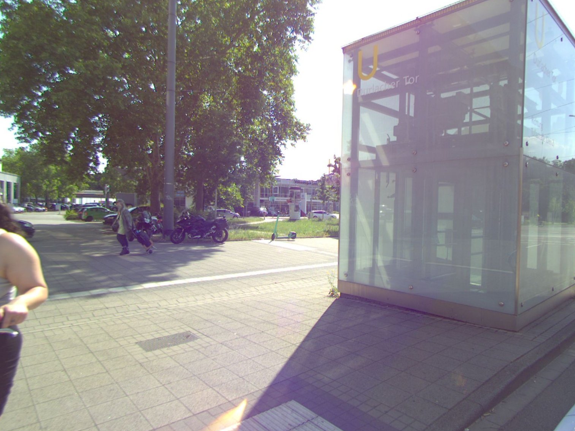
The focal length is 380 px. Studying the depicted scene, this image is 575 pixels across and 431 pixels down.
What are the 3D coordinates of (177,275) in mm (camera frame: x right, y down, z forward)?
(-2324, 1228, 7965)

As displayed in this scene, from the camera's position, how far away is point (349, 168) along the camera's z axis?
646 cm

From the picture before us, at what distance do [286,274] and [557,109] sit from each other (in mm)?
5715

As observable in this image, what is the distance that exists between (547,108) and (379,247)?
2882 millimetres

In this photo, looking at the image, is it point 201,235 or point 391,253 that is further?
point 201,235

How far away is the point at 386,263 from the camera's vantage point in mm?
5927

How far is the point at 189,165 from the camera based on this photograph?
17.3 meters

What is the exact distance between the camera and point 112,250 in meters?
11.3

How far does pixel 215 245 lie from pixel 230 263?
3487 mm

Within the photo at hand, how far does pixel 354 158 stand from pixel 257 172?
26.6 meters

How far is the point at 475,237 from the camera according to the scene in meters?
4.94

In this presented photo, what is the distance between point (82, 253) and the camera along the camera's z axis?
34.7ft

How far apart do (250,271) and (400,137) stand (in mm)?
4577

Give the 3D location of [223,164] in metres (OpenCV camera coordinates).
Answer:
(-2.94, -2.23, 17.31)

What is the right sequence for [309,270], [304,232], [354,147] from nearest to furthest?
1. [354,147]
2. [309,270]
3. [304,232]

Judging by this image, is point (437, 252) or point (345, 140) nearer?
point (437, 252)

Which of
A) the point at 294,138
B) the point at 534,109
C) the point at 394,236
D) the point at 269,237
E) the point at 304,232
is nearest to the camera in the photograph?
the point at 534,109

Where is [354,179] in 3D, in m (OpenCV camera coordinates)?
(1.13, -0.58, 6.38)

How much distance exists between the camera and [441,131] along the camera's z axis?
17.3 ft

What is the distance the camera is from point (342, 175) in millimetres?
6539

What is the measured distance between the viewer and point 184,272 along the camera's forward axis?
27.4 feet

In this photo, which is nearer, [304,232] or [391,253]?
[391,253]

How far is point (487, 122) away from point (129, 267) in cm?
762
